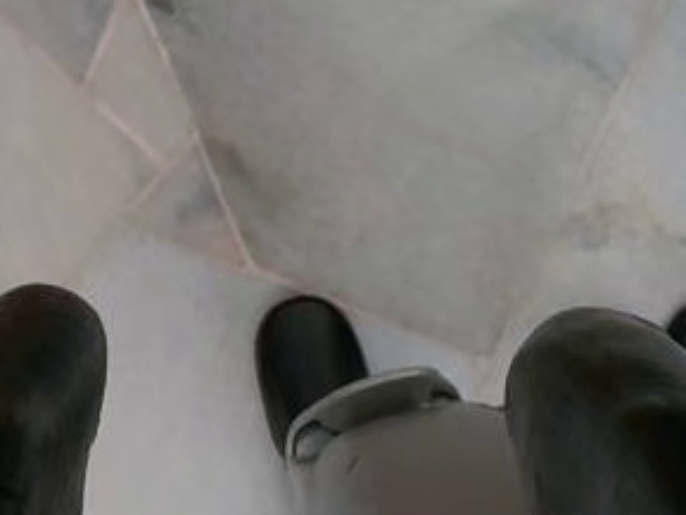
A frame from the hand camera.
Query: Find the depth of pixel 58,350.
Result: 9.0 cm
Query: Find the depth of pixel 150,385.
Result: 63.3 cm
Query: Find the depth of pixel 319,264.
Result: 64.4 cm
